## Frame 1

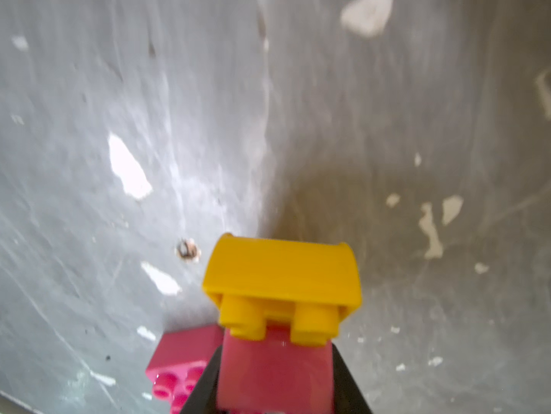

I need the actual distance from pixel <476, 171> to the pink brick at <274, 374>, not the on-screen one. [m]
roughly 0.089 m
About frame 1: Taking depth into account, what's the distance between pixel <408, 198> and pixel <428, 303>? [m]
roughly 0.052 m
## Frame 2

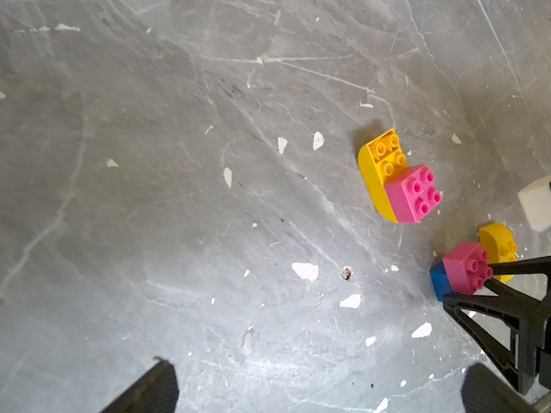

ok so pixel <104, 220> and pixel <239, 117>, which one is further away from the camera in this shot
pixel <239, 117>
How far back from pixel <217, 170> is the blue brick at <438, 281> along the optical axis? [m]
roughly 0.067 m
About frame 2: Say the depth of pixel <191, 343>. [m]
roughly 0.181 m
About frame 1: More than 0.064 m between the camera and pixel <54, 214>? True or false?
true
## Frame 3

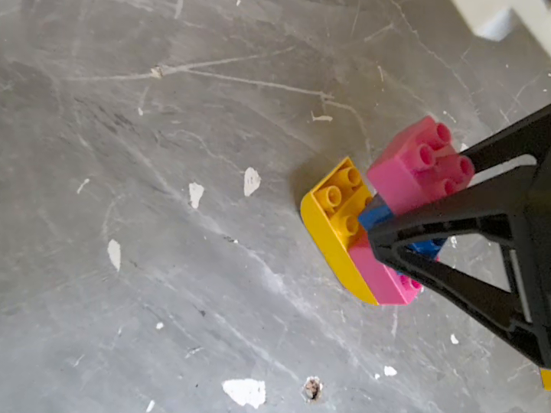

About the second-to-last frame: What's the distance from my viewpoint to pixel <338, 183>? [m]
roughly 0.224 m
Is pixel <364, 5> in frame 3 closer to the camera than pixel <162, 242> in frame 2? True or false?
false
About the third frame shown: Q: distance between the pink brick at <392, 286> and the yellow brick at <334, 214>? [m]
roughly 0.041 m
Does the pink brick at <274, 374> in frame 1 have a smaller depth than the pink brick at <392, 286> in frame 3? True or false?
true
